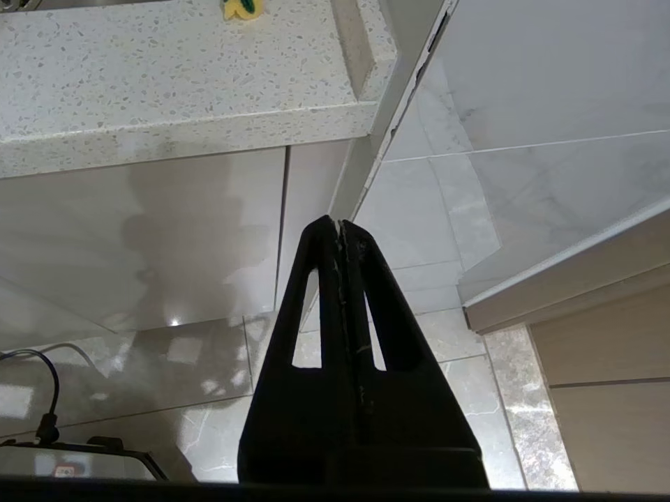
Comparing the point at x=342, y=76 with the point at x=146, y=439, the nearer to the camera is the point at x=342, y=76.
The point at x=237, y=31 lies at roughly 0.285m from the camera.
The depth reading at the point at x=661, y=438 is 0.775m.
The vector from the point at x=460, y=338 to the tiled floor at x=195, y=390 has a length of 0.584m.
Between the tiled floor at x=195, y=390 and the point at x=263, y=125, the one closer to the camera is the point at x=263, y=125.
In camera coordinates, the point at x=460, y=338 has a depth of 1.009m.
